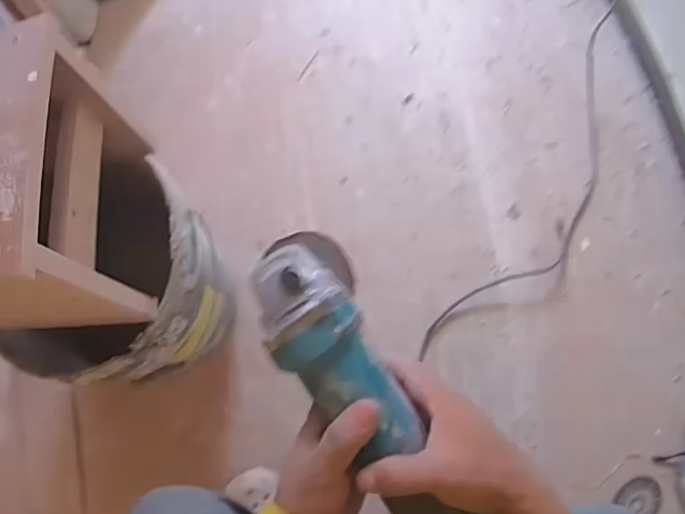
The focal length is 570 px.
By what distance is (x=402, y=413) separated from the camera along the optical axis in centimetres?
38.0

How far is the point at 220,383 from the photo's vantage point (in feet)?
2.655

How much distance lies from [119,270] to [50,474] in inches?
22.34

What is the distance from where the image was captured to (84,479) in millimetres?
858

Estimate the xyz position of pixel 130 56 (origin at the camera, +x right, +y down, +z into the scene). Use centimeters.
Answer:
(-43.4, -41.2, 105.5)

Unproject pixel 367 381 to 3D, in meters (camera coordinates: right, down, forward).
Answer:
(0.018, 0.085, 0.378)

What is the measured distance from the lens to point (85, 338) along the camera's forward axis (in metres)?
0.844

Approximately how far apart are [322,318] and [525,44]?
822 mm

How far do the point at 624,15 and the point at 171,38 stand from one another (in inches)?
35.51

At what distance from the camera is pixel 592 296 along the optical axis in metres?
0.855

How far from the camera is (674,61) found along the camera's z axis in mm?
820

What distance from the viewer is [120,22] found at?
1094 millimetres

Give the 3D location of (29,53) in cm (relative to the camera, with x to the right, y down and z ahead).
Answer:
(-24.9, -16.1, 38.2)

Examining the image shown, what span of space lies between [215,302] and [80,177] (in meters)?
0.291

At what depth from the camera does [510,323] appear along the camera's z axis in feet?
2.839

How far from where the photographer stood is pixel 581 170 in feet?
2.945
